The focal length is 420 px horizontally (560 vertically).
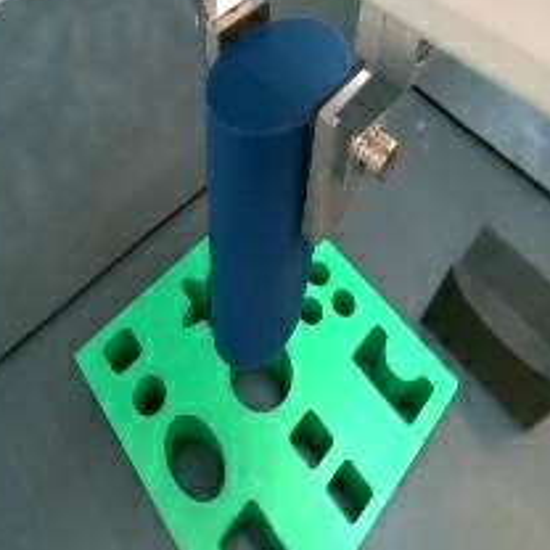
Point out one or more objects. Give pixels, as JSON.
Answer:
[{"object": "green block", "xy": [265, 411]}]

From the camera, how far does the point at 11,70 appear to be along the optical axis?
350mm

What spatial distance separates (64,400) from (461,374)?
374 millimetres

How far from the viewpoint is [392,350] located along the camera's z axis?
0.362 metres

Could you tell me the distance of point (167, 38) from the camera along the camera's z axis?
0.437 meters

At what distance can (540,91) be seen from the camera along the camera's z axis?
0.063m

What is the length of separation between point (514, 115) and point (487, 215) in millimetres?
161

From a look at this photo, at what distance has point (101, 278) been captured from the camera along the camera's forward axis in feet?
1.389

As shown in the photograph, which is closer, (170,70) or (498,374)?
(498,374)

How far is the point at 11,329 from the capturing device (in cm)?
37.4

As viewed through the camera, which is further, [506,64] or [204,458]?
[204,458]

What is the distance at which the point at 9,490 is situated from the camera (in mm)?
332

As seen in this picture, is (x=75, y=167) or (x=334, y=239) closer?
(x=75, y=167)

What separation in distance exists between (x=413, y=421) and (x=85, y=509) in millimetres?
280

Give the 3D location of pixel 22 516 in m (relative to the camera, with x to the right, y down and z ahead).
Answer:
(-0.204, 0.147, 0.326)

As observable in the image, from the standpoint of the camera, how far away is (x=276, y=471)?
0.311 metres

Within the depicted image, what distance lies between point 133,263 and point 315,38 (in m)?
0.347

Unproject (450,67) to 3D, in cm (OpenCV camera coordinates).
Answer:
(26.2, -23.3, 62.3)
